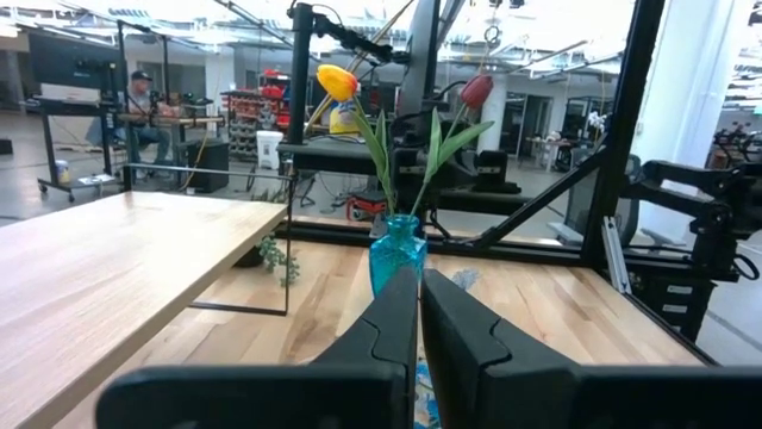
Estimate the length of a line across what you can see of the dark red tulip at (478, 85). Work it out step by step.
Physical size ~ 5.1 cm
Opposite edges: (467, 105), (485, 75)
Size in the image = sqrt((485 - 467)**2 + (105 - 75)**2) = 35 px
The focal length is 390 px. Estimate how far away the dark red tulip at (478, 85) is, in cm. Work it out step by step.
Distance from the camera = focal length * physical size / size in the image = 390 * 5.1 / 35 = 56.8 cm
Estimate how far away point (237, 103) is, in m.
3.729
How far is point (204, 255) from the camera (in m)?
0.303
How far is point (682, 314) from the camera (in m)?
0.725
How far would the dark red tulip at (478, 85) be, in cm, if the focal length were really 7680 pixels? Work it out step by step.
Distance from the camera = focal length * physical size / size in the image = 7680 * 5.1 / 35 = 1119.1 cm
